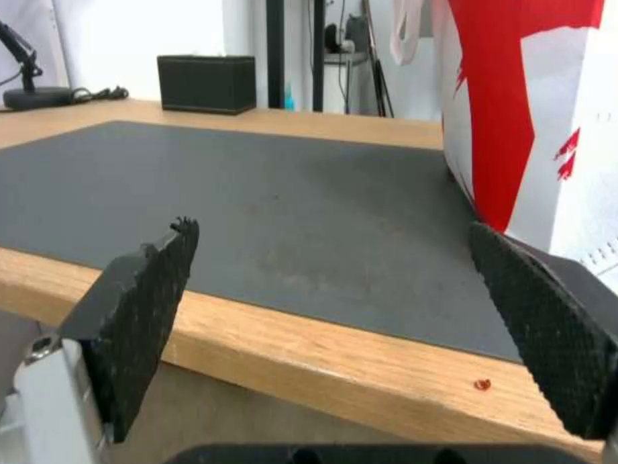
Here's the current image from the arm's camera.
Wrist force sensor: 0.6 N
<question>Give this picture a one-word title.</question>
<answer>Tabletop</answer>
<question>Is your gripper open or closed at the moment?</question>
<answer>It's open.</answer>
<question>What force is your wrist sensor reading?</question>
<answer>0.6 N</answer>
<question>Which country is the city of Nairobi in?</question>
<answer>Nairobi is in Kenya.</answer>
<question>ok so the spot at pixel (544, 68) and the spot at pixel (269, 48), which one is further away from the camera in this shot
Reply in plain English.</question>
<answer>The spot at pixel (269, 48) is deeper.</answer>
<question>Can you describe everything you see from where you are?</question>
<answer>A light wooden table with a large dark grey mat on it fills most of the view, and a red and white bag-like object stands on the right. A black box and a black device with a cable sit towards the back, in front of a pale wall. Two black gripper fingers reach in from the left and right, and a small reddish bit lies on the table's front edge.</answer>
<question>quick check: the bag seen at (501, 123) or the spot at pixel (596, 328) closer to cam? Reply in plain English.</question>
<answer>It looks like the spot at pixel (596, 328) is nearer.</answer>
